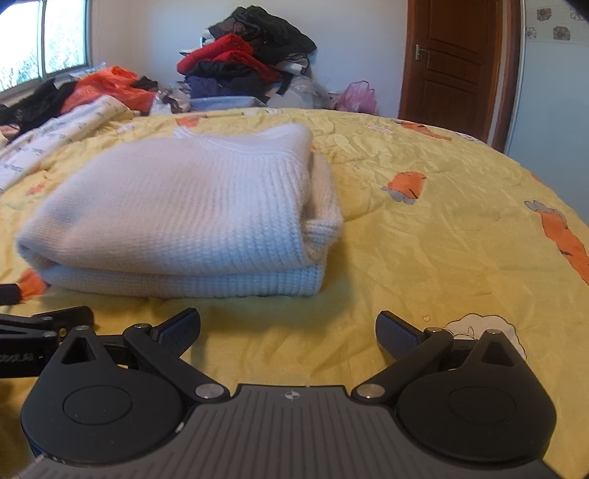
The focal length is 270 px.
The brown door seen at (453, 63): how much farther than pixel (470, 188)?
=> 128.9 cm
Checking: how far is pixel (261, 345) from my camera right now?
=> 14.4 cm
depth from camera for pixel (109, 112)
=> 57.7 cm
quick q: pixel (102, 177) farther from cam than pixel (403, 33)? True or false?
=> False
Quick one: depth of pixel (267, 69)?
=> 154.7 cm
